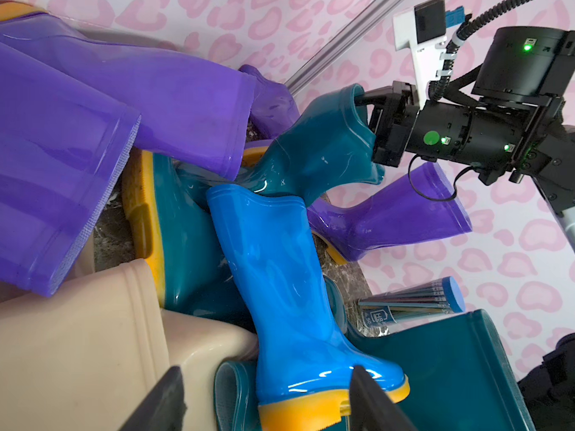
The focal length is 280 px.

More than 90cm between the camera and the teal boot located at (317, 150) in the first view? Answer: nope
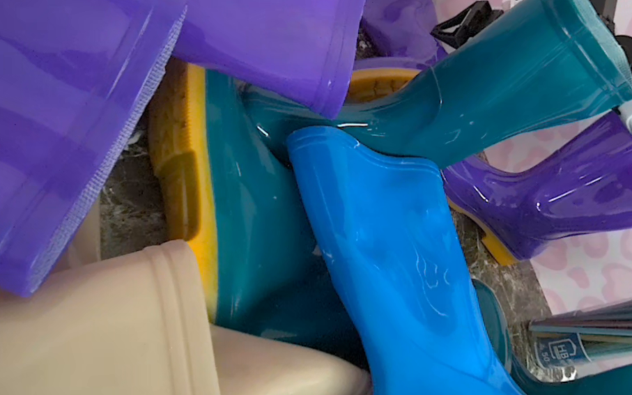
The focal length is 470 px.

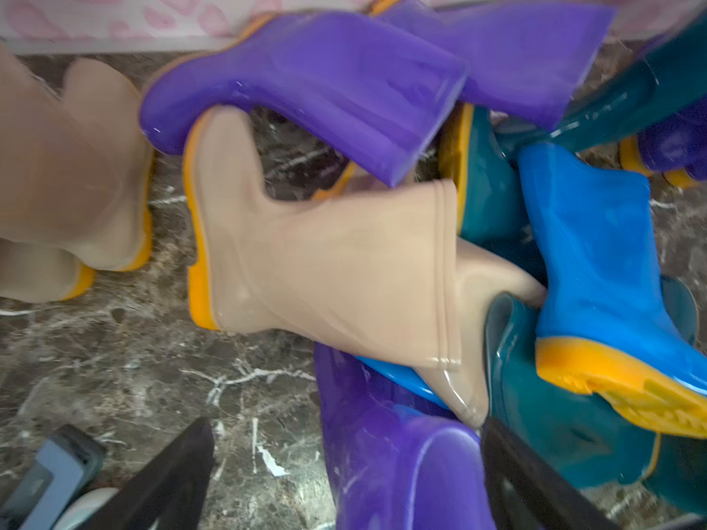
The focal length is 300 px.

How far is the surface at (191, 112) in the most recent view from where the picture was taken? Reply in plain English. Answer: 31.2cm from the camera.
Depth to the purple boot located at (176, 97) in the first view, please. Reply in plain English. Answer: 30.4cm, roughly.
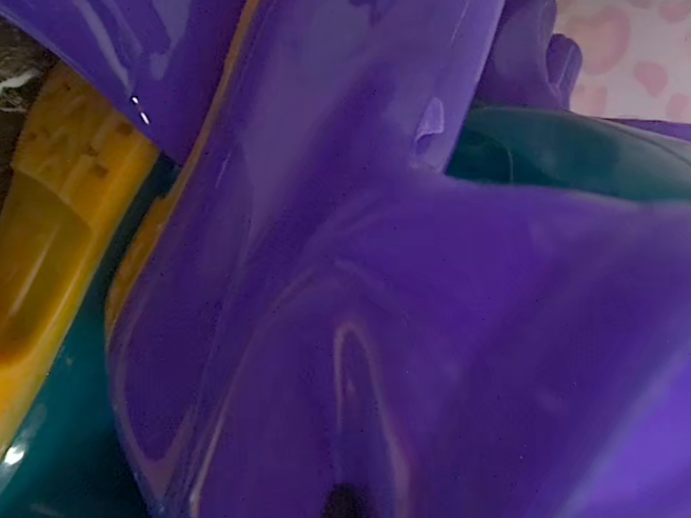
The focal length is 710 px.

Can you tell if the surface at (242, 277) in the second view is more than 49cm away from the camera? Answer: nope
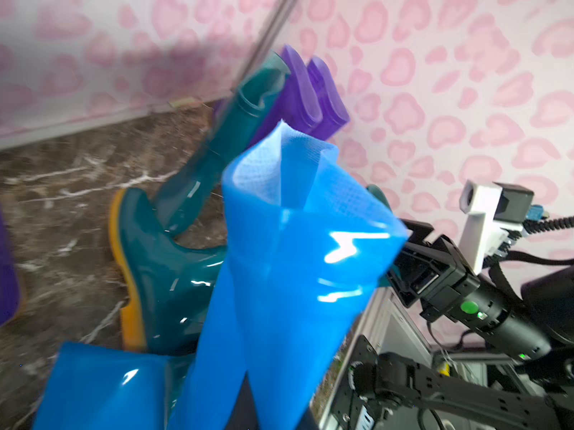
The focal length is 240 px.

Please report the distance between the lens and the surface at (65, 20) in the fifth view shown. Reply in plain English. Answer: The surface at (65, 20) in the fifth view shown sits about 31.0cm away.
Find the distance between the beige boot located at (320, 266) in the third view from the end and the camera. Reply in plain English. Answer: Maybe 28.0cm.
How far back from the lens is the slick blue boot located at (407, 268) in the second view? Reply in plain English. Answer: About 34.5cm.
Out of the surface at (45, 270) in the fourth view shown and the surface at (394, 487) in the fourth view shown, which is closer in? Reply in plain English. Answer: The surface at (394, 487) in the fourth view shown.
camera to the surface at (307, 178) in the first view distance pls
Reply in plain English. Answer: 41.0cm.
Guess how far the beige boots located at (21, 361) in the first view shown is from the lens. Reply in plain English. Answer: Depth: 15.3cm.
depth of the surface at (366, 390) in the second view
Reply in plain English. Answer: 30.2cm from the camera.
